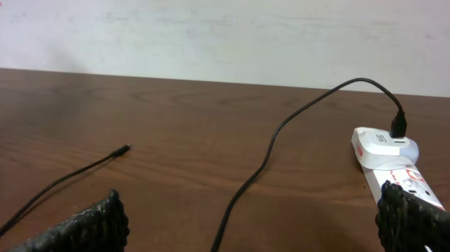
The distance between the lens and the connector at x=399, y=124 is 0.319m.
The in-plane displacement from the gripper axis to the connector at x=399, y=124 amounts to 0.190m to the right and 0.063m down.
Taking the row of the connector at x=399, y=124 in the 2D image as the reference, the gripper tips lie below it.
